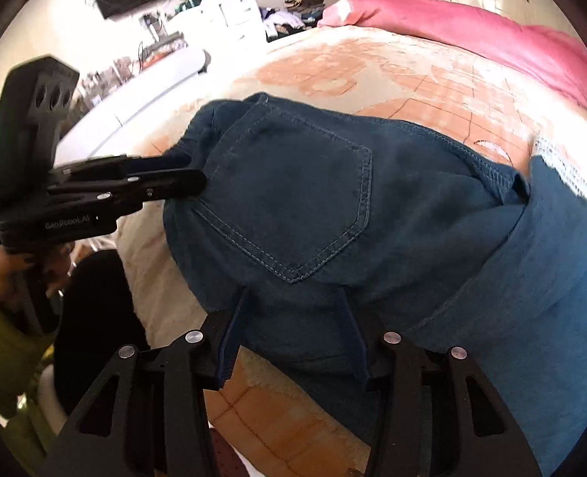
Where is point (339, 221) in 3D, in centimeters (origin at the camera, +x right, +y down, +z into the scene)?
(2.4, -0.9, 11.8)

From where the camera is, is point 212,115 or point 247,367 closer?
point 247,367

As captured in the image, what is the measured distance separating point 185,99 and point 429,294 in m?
0.48

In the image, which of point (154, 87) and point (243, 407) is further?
point (154, 87)

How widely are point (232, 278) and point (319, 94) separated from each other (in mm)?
232

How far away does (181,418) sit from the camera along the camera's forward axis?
3.8 cm

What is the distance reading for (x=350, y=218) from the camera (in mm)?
117

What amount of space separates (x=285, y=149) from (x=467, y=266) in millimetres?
126

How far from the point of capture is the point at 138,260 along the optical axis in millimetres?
160

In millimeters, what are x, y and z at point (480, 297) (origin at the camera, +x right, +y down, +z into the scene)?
(91, 29, 84)

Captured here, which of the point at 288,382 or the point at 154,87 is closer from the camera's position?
the point at 288,382

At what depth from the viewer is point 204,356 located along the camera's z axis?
6.6 cm

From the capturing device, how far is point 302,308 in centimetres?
10.6

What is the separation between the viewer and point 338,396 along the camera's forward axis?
0.09 m

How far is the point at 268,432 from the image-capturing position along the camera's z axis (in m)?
0.08

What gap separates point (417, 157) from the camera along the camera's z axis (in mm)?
126

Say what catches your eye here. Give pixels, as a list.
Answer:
- lighter blue leg (538, 268)

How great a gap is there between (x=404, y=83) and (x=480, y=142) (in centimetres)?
13.9
